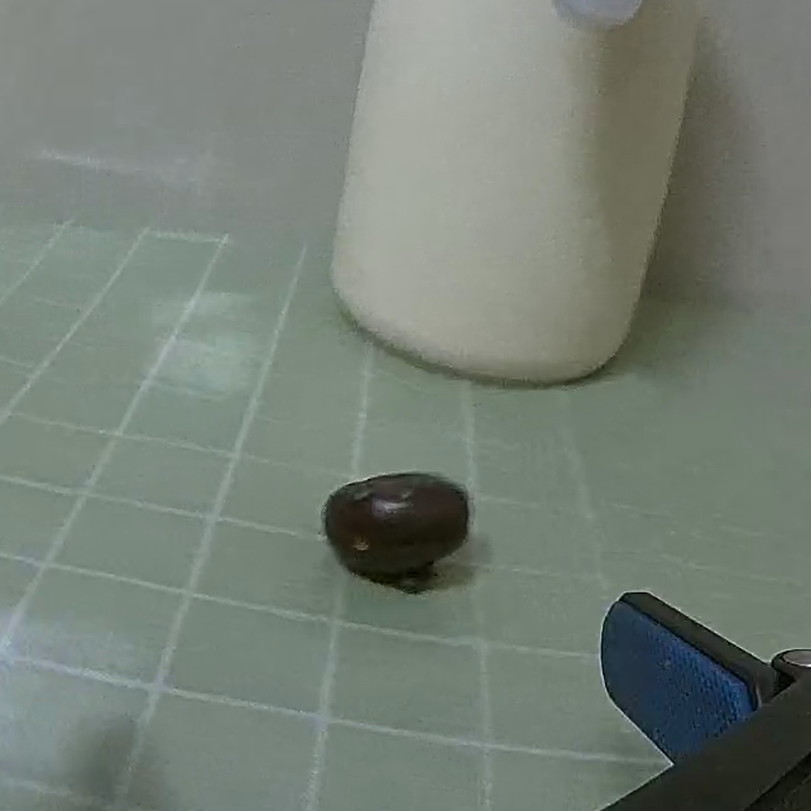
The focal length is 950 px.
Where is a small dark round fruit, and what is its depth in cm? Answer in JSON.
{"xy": [392, 528], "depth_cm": 22.7}
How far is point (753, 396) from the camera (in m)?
0.37
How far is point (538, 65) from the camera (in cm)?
29.3
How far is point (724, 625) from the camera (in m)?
0.24
